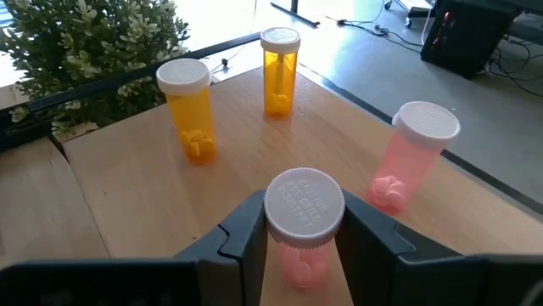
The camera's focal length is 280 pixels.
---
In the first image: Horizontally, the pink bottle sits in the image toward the right.
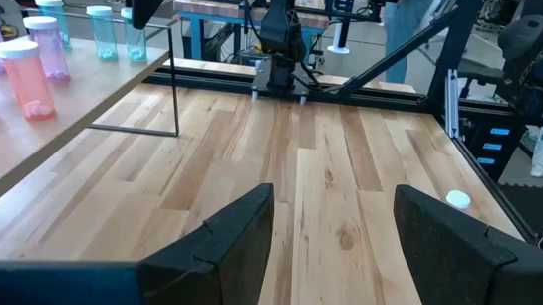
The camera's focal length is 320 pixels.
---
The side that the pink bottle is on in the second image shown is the left.
